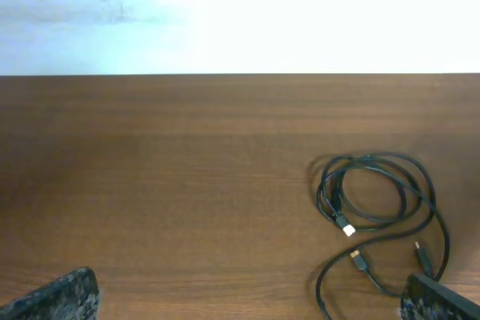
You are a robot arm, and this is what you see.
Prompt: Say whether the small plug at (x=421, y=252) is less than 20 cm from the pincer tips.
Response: No

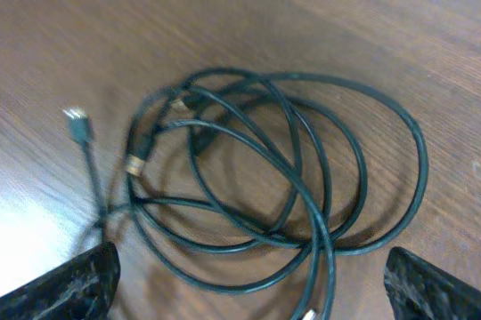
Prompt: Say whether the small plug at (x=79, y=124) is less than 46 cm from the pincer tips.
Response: Yes

